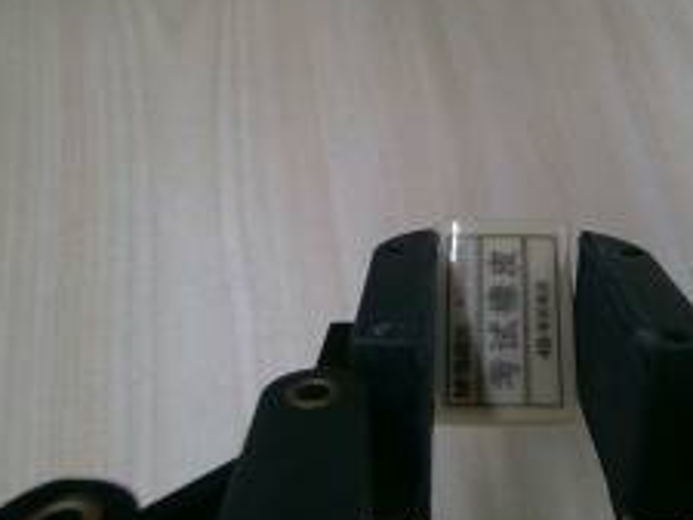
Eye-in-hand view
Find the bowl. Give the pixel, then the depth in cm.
This image doesn't seem to have a bowl in it.

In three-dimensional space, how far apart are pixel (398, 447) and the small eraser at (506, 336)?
2.7 cm

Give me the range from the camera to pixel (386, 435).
7.5 cm

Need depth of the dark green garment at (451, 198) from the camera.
The camera can't see the dark green garment from here.

